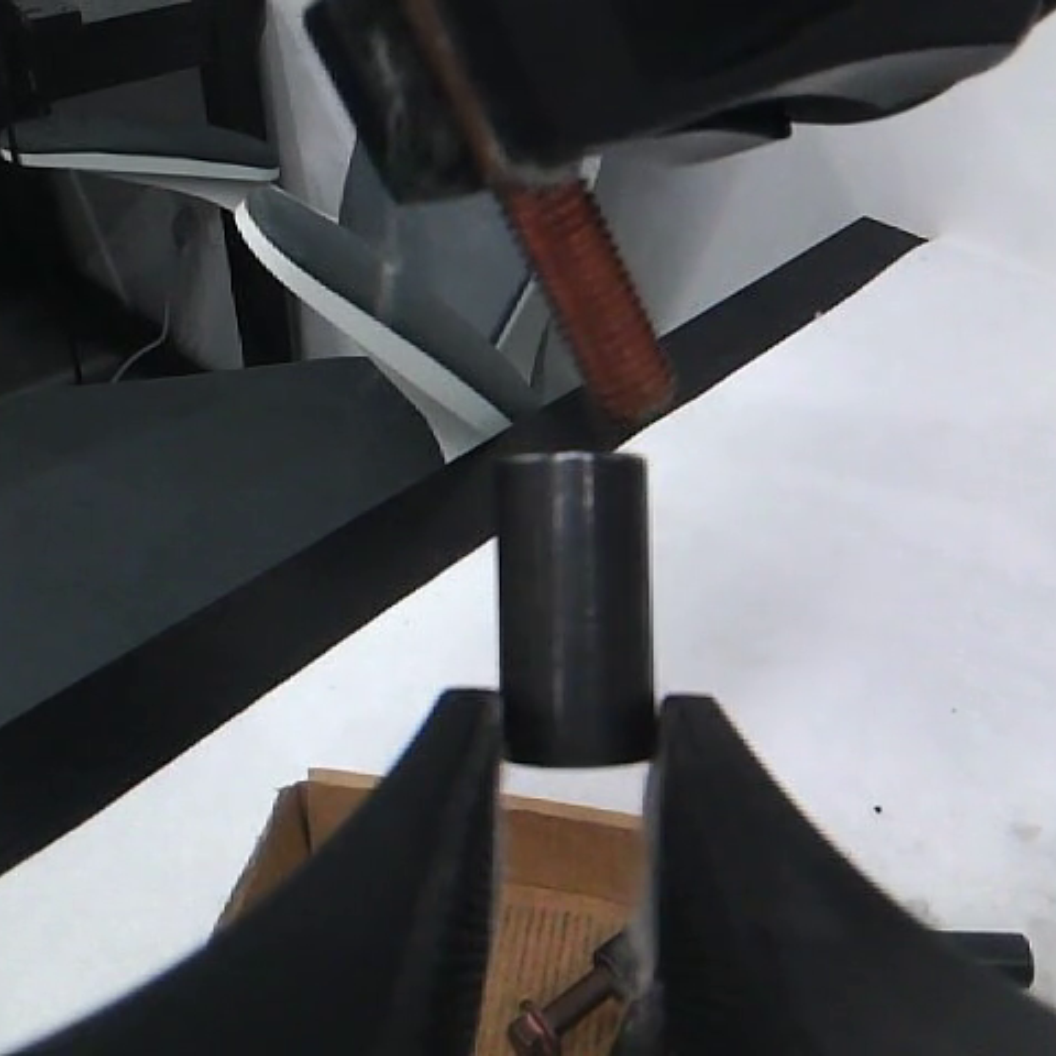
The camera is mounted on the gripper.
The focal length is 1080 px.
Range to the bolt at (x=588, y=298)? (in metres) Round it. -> Approximately 0.11 metres.
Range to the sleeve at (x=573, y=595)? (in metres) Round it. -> Approximately 0.11 metres.
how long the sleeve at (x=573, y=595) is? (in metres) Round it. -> Approximately 0.03 metres.
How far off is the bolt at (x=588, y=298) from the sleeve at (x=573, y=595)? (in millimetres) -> Approximately 31 millimetres.
